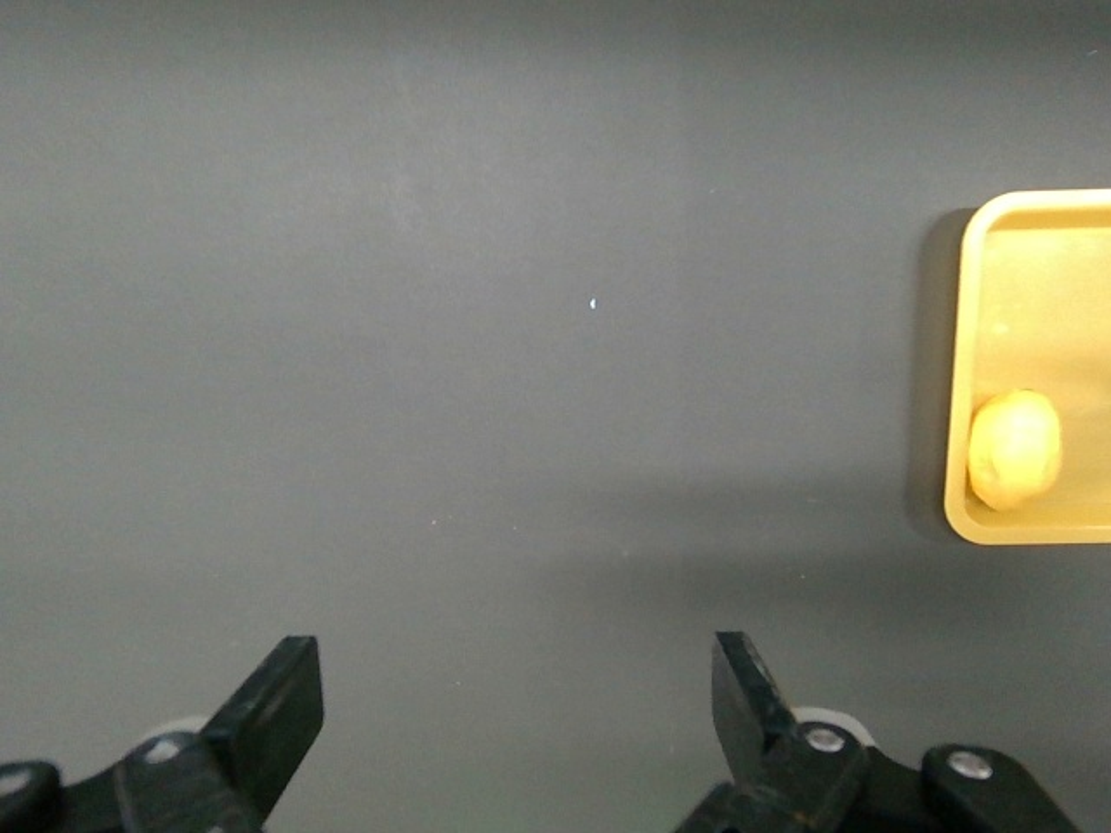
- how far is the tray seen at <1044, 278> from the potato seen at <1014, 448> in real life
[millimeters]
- About 138 mm
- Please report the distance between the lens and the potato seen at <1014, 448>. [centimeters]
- About 47.9 cm
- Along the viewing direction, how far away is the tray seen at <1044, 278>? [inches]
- About 19.9 in
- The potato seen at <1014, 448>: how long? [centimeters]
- About 8.6 cm
